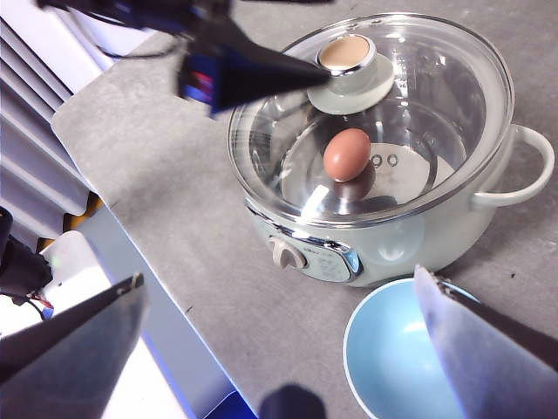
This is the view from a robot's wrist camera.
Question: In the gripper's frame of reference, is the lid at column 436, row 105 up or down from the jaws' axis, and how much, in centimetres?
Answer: The up/down offset of the lid at column 436, row 105 from the tool axis, in the gripper's own frame, is 2.7 cm up.

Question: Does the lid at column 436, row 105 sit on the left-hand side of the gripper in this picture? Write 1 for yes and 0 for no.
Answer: 0

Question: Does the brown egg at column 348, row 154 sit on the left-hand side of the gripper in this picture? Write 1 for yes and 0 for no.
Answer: 0

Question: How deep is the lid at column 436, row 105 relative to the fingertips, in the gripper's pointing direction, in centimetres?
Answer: The gripper's remaining advance to be level with the lid at column 436, row 105 is 27.9 cm.

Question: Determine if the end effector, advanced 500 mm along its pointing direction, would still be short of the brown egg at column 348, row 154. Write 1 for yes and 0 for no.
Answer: 0

